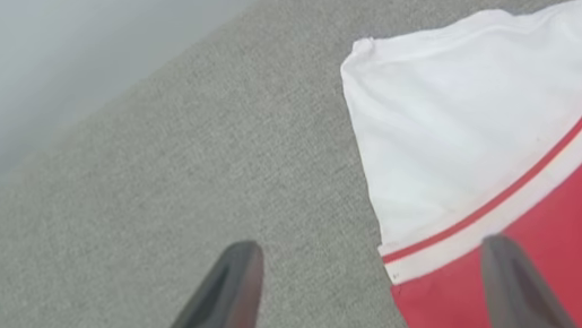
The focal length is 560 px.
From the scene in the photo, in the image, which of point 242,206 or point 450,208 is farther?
point 242,206

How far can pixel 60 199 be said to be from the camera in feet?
1.183

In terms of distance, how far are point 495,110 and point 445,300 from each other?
9.8 centimetres

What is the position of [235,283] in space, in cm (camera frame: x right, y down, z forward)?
(-0.9, 2.0, 9.6)

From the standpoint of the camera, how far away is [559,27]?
263mm

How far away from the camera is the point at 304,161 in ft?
0.977

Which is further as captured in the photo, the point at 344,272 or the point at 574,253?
the point at 344,272

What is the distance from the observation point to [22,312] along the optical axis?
0.327 metres

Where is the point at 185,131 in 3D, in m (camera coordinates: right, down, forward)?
(-0.059, -0.018, 0.345)

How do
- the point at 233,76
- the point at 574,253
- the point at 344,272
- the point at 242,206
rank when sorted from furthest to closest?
the point at 233,76 > the point at 242,206 > the point at 344,272 > the point at 574,253

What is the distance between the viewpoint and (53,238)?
0.345 meters

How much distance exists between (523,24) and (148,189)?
0.735 feet

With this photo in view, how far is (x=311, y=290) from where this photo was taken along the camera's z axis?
26.3 cm

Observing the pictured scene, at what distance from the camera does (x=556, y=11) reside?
27.2 cm

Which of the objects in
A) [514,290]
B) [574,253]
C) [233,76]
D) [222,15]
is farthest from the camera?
[222,15]

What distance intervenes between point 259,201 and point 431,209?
0.093 m

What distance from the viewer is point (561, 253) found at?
8.78 inches

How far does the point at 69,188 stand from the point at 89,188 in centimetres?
1.6

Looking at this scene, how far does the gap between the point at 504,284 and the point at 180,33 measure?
526 millimetres

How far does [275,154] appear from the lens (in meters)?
0.308

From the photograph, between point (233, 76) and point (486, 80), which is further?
point (233, 76)

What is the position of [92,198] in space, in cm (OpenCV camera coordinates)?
(-11.3, 2.1, 34.8)

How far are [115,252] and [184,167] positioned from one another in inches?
2.32
